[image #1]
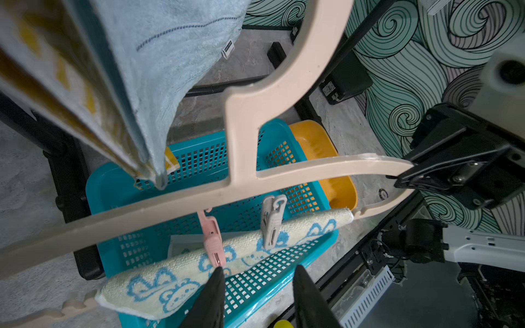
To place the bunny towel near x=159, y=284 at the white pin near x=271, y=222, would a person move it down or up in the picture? up
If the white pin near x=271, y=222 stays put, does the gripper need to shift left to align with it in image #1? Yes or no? no
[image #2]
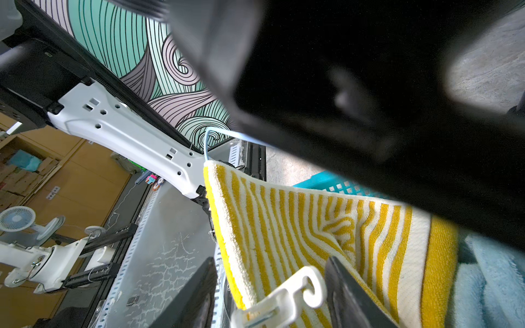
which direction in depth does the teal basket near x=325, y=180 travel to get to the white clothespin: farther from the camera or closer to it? closer
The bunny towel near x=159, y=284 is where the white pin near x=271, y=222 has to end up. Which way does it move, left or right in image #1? left
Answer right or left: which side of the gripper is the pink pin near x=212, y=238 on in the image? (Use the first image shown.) left
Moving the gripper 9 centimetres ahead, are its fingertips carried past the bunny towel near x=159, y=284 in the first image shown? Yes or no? yes
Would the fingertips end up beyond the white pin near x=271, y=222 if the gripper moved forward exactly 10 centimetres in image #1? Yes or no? yes
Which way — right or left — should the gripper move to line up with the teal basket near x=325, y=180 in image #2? right
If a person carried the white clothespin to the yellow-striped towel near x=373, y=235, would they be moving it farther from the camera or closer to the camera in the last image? farther
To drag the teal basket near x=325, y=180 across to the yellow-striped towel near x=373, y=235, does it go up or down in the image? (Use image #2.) down
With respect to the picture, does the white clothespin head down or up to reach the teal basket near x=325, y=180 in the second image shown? up
